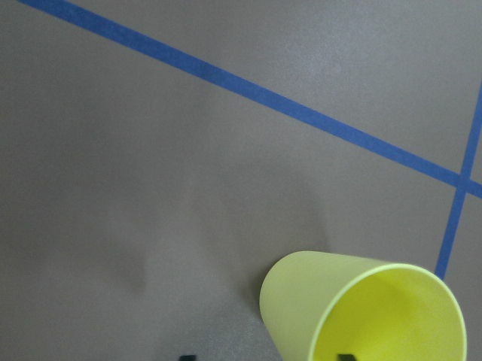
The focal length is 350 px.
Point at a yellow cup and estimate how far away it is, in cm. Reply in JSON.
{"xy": [328, 304], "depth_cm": 13.4}
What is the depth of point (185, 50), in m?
0.191
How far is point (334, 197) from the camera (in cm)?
21.9
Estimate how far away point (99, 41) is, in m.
0.178
